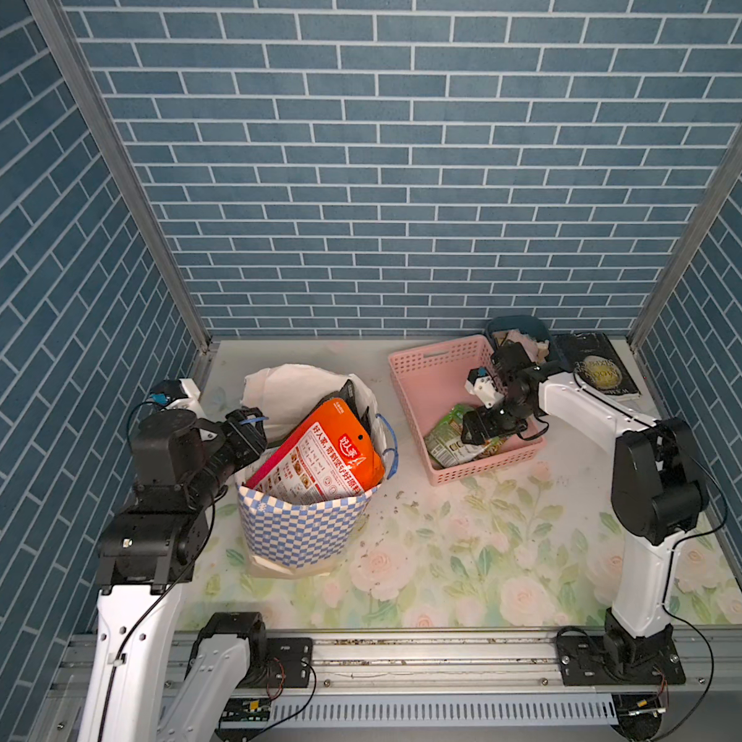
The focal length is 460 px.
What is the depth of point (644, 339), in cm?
125.1
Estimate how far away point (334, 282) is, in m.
1.13
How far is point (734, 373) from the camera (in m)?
0.91
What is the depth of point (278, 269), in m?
1.11
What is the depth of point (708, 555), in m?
0.88
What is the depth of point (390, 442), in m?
0.75
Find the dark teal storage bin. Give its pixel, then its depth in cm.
(530, 324), 120.3 cm
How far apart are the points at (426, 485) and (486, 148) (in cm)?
69.0
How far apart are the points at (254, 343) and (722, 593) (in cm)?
117.2
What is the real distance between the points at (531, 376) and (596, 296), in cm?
58.3
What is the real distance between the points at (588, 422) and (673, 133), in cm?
64.2
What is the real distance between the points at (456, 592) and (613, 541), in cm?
33.1
